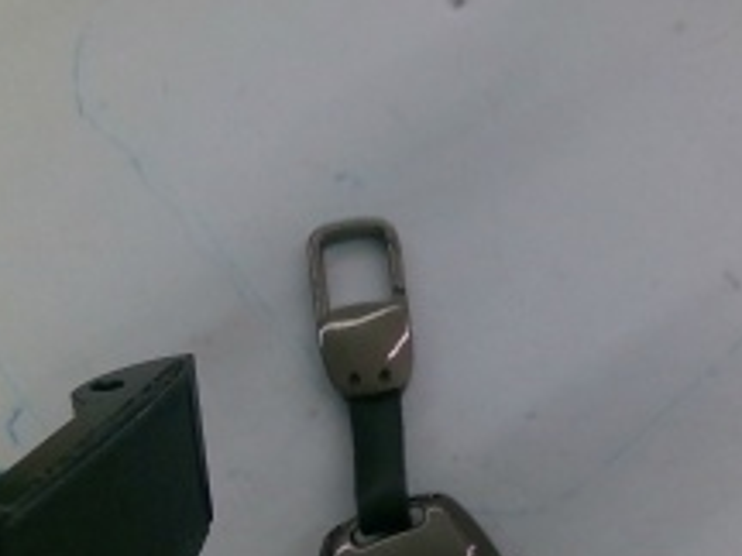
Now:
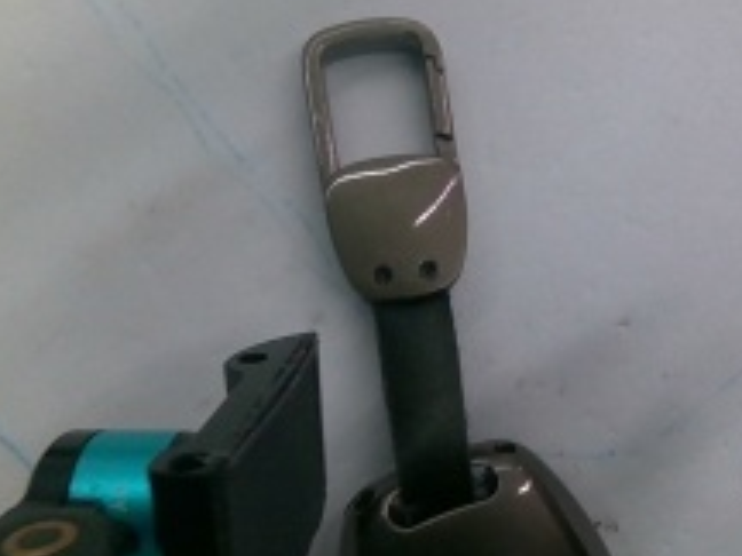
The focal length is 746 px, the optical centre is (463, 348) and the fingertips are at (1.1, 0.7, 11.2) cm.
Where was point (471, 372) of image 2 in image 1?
[416, 449]
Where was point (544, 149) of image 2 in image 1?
[471, 298]
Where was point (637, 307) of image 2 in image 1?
[540, 404]
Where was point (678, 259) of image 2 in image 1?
[569, 370]
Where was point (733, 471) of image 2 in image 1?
[619, 527]
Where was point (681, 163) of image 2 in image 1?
[569, 304]
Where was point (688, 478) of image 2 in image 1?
[584, 531]
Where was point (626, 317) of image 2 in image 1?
[532, 412]
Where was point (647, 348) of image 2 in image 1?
[549, 434]
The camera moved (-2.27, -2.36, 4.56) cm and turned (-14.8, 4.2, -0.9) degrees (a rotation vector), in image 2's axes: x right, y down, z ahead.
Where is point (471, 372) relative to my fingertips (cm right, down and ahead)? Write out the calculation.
Same point in image 1: (416, 449)
Lens distortion: small
With the camera's turn undone = (416, 449) rotated by (14.8, -4.2, 0.9) degrees = (360, 254)
Parallax in y = 254 - 372 = -118 px
Pixels from centre = 254 - 348 = -94 px
Depth = (focal length × move down - pixels from centre × move ahead) / parallax = (746 × (-2.36) - (-94) × 4.56) / (-118) = (-1760.56 - (-428.64)) / (-118) = -1331.92 / (-118) = 11.3 cm
Right of the camera = (x - centre x) × depth / focal length = (471 - 463) × 11.3 / 746 = 0.1 cm
Down from the camera = (y - centre y) × depth / focal length = (372 - 348) × 11.3 / 746 = 0.4 cm
Offset = (right, down, depth) - fingertips = (0.1, 0.4, 11.3) - (1.1, 0.7, 11.2) = (-1.0, -0.3, 0.1) cm
Between the fingers? yes
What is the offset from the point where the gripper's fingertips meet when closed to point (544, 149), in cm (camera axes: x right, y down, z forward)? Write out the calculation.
Same point in image 1: (471, 298)
Lens distortion: small
With the camera's turn undone = (471, 298) rotated by (14.8, -4.2, 0.9) degrees = (417, 96)
Parallax in x = 417 - 544 = -127 px
Pixels from centre = 417 - 463 = -46 px
Depth = (focal length × move right - pixels from centre × move ahead) / parallax = (746 × (-2.27) - (-46) × 4.56) / (-127) = (-1693.42 - (-209.76)) / (-127) = -1483.66 / (-127) = 11.7 cm
Right of the camera = (x - centre x) × depth / focal length = (544 - 463) × 11.7 / 746 = 1.3 cm
Down from the camera = (y - centre y) × depth / focal length = (149 - 348) × 11.7 / 746 = -3.1 cm
Offset = (right, down, depth) - fingertips = (1.3, -3.1, 11.7) - (1.1, 0.7, 11.2) = (0.2, -3.8, 0.5) cm
Between the fingers? no
